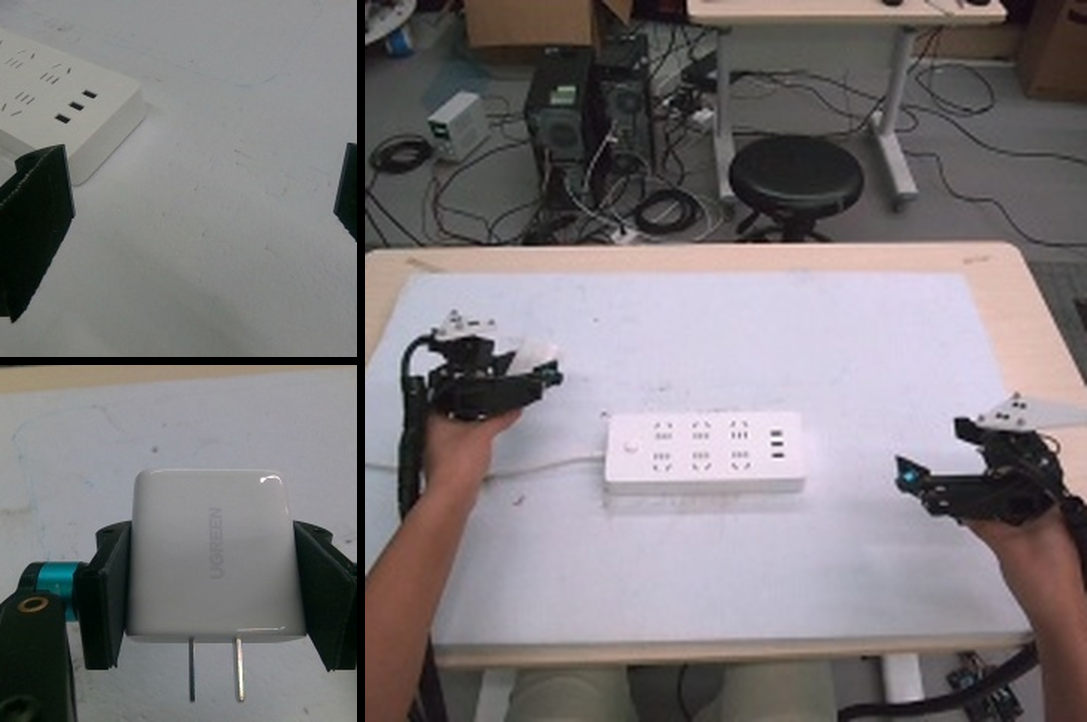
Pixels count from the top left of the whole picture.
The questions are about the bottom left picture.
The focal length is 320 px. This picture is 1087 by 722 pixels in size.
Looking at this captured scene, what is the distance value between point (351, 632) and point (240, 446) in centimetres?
21.2

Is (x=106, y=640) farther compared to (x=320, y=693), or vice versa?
(x=320, y=693)

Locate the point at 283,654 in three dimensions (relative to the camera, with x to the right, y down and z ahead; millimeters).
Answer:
(53, 56, 162)

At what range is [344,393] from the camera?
340mm

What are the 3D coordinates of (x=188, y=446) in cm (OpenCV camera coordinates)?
(0.8, -7.6, 25.1)

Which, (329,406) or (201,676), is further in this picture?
(329,406)

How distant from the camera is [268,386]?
0.326 meters

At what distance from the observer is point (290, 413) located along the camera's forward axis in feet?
0.987

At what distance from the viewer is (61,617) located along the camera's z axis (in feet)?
0.218

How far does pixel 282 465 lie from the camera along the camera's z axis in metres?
0.253

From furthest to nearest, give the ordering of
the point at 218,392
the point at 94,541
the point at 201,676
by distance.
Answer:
the point at 218,392
the point at 94,541
the point at 201,676

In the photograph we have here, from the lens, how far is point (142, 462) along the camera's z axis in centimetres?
23.3

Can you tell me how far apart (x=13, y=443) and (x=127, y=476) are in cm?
8.4

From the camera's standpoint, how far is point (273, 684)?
0.153 metres

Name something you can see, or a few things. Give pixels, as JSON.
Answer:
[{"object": "white charger", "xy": [212, 556]}]

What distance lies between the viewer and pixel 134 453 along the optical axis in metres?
0.237

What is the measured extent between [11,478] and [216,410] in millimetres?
180
